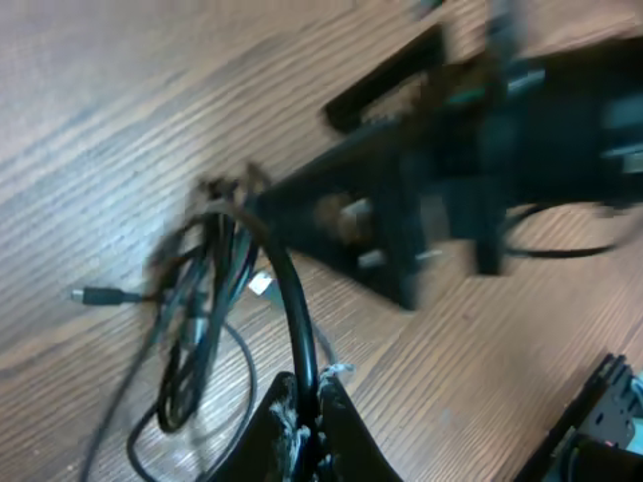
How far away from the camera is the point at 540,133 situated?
14.0 centimetres

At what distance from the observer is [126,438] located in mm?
288

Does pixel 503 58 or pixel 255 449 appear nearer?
pixel 255 449

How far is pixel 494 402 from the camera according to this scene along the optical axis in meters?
0.440

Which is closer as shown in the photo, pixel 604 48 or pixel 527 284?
pixel 604 48

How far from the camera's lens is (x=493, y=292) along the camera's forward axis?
45.8cm

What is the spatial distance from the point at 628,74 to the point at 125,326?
30.1 centimetres

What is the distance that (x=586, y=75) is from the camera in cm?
13.7

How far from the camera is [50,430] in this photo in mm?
269

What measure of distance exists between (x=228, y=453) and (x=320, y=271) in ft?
0.512

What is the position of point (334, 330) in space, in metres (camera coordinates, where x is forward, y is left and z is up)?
(0.369, -0.011, -0.075)

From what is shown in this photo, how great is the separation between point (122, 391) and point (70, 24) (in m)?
0.260

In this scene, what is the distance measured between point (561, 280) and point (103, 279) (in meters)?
0.480

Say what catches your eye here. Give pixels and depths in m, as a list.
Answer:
- knot (206, 273): 0.314 m

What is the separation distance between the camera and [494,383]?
1.454 feet

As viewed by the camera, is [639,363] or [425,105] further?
[639,363]

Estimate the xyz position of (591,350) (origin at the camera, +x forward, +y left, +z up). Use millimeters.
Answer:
(518, -321, -130)

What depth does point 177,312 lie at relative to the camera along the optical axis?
310mm
